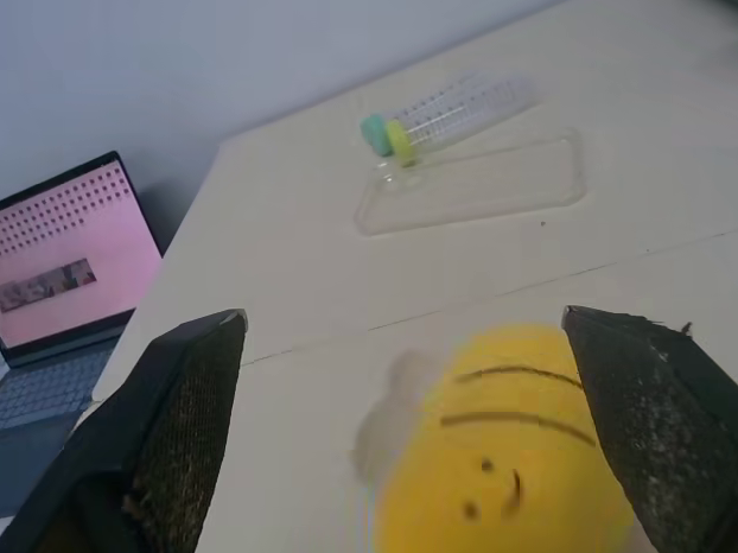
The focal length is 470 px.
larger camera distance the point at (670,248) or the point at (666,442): the point at (670,248)
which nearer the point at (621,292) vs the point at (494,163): the point at (621,292)
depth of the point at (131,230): 69 centimetres
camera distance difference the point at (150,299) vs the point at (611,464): 34 centimetres
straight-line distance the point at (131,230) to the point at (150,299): 31 centimetres
